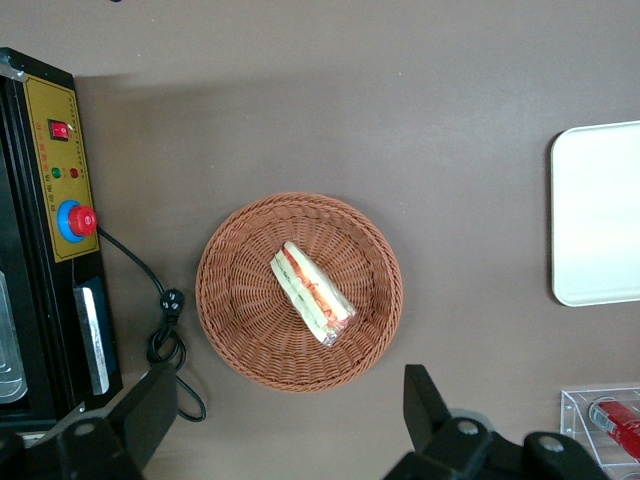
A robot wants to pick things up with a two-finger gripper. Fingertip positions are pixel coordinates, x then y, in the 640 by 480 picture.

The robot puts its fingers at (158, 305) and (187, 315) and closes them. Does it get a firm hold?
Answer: Yes

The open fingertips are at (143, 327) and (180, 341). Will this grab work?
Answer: No

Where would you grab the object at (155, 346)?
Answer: [[157, 307], [190, 315]]

